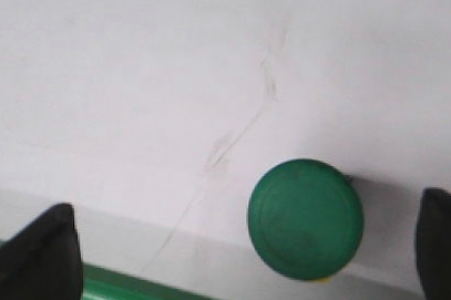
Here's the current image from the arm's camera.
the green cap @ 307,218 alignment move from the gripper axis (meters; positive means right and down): +0.018, +0.032
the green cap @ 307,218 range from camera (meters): 0.179
